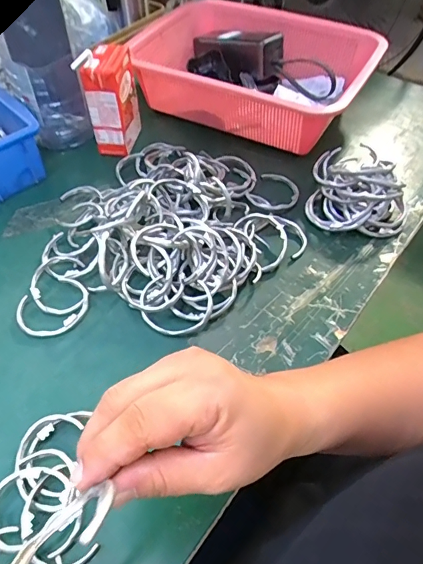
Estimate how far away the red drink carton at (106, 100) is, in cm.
51.0
